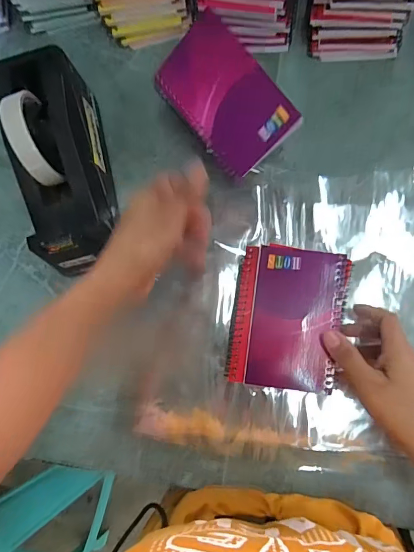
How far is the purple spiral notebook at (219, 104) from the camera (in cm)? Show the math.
Opposite edges: (178, 43), (270, 153)
Real size ≈ 13.4 cm
Size in the image = √((270 - 178)² + (153 - 43)²) = 143 px
Focal length ≈ 400 px
Distance = focal length · real size / size in the image = 400 · 13.4 / 143 = 37.5 cm
